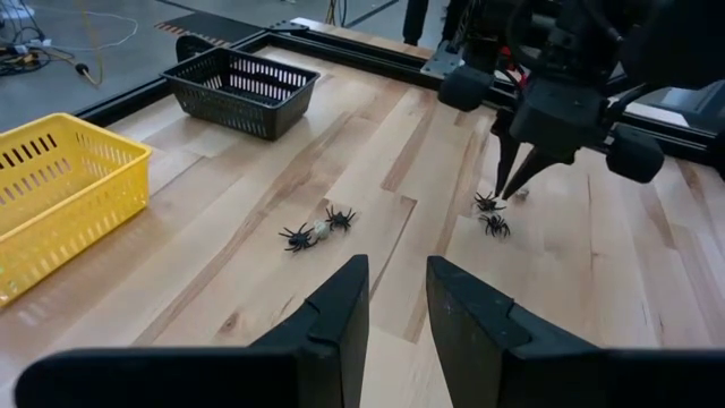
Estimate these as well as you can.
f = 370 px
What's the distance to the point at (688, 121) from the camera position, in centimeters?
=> The estimated depth of the point at (688, 121) from the camera is 58.6 cm.
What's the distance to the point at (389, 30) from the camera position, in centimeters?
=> The estimated depth of the point at (389, 30) from the camera is 321.3 cm.
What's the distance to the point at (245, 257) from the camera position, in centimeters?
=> The estimated depth of the point at (245, 257) from the camera is 30.3 cm.
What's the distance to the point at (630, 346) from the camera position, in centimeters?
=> The estimated depth of the point at (630, 346) from the camera is 28.3 cm.
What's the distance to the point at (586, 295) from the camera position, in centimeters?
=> The estimated depth of the point at (586, 295) from the camera is 31.5 cm.
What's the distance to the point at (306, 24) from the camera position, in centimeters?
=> The estimated depth of the point at (306, 24) from the camera is 73.7 cm.
